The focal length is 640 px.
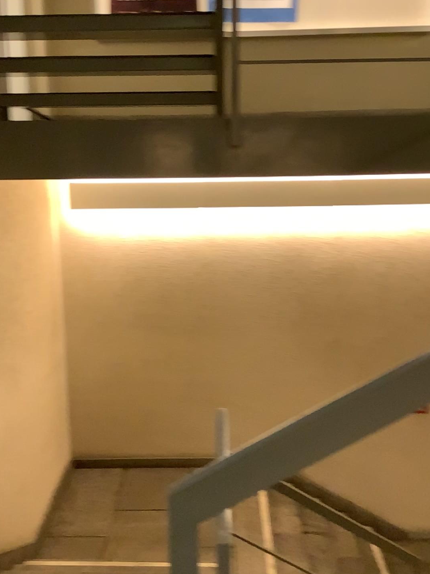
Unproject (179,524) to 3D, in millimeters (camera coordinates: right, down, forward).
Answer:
(-65, 424, 1158)

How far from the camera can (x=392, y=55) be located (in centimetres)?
369

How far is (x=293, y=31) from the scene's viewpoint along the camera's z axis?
11.9 ft

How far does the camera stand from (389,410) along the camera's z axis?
112 centimetres

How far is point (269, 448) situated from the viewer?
1.15 meters

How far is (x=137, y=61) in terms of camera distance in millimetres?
3464

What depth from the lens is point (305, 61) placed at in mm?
3718

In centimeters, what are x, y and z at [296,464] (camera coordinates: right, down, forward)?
(14, 31, 114)

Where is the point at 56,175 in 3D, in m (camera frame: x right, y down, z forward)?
(-0.97, -0.67, 3.84)

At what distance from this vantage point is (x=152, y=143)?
3.92 meters

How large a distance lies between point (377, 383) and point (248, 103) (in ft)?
9.74

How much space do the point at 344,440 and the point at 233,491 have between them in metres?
0.22

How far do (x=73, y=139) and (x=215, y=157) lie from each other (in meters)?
0.88

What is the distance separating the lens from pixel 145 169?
3930 mm

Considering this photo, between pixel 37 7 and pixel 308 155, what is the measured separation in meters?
1.75

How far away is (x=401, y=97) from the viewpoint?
12.4 feet

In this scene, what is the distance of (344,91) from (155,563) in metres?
3.10
